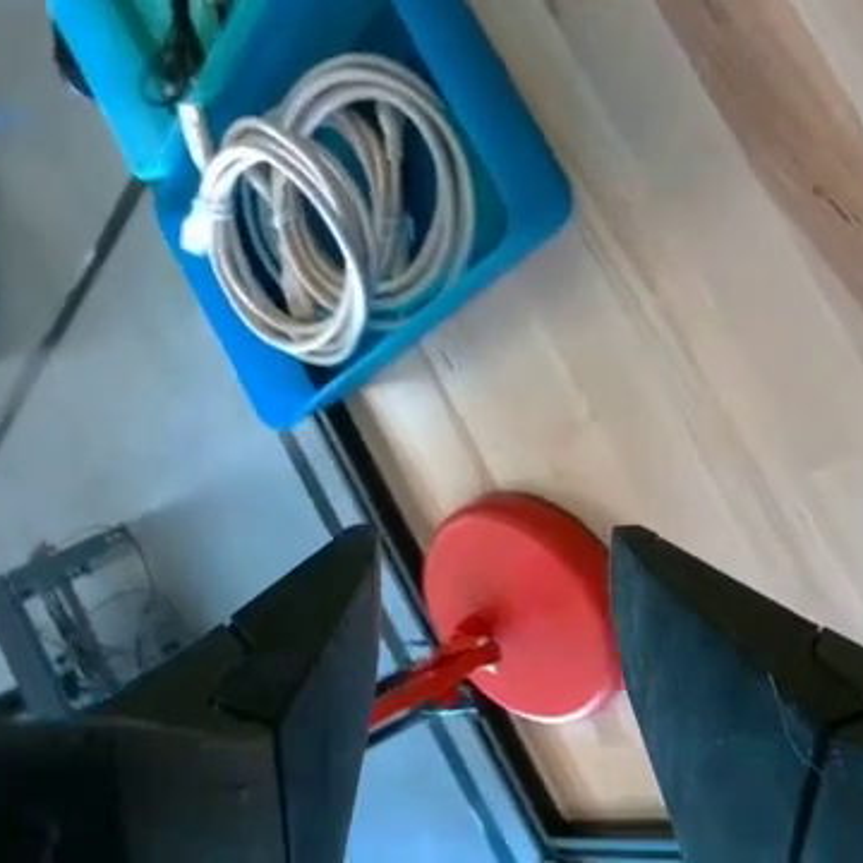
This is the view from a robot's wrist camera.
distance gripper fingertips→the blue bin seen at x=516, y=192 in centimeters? 27.6 centimeters
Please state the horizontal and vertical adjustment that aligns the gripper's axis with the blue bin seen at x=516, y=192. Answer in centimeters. 2.6 centimeters to the right / 4.0 centimeters up
